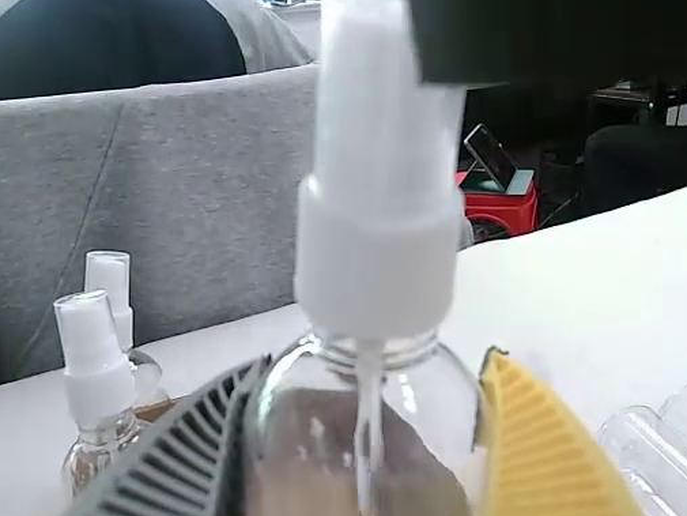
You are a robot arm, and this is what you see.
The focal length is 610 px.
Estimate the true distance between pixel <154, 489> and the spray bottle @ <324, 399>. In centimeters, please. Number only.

3

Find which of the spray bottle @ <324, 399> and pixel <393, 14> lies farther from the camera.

spray bottle @ <324, 399>

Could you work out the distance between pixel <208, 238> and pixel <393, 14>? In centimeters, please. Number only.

47

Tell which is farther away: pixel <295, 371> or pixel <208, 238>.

pixel <208, 238>

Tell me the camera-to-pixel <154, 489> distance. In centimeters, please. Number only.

9

